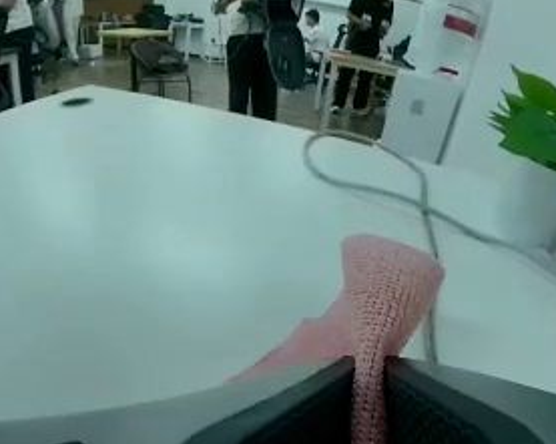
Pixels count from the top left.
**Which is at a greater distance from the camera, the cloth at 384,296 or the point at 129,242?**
The point at 129,242.

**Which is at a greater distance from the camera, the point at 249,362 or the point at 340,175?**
The point at 340,175.

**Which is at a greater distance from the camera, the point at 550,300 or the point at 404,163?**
The point at 404,163.

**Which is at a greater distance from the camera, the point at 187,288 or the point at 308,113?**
The point at 308,113.

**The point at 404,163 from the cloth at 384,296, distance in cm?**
36.8 cm.

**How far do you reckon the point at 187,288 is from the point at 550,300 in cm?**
30.5 cm.

